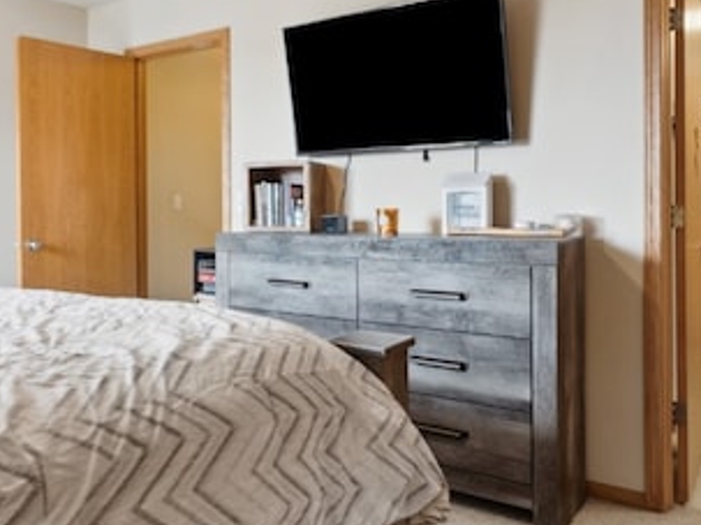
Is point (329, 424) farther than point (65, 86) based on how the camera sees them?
No

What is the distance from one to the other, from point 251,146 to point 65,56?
1238mm

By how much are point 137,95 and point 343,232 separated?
1.94 metres

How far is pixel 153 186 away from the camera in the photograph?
4.88m

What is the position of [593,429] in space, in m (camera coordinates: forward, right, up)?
(2.78, 0.93, -0.63)

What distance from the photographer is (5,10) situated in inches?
149

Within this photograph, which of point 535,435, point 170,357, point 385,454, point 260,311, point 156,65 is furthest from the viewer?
point 156,65

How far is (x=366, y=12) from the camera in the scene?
9.75ft

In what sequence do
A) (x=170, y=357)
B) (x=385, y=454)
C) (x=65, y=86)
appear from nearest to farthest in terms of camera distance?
(x=170, y=357)
(x=385, y=454)
(x=65, y=86)

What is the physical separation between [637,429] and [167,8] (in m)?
3.29

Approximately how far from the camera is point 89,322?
1.57 meters

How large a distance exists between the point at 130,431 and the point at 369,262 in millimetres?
1728

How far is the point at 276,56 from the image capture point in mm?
3447

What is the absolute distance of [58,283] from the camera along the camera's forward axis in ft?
12.2

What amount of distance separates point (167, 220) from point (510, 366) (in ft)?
11.1

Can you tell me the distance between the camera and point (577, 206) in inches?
107

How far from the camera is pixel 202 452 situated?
3.60ft

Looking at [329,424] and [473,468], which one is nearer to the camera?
[329,424]

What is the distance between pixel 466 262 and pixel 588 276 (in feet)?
1.91

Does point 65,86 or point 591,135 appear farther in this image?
point 65,86

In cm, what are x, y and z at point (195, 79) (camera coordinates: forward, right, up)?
(524, -127, 149)

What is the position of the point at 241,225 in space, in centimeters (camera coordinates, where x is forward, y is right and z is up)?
(368, -61, 21)

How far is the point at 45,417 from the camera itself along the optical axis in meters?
0.95
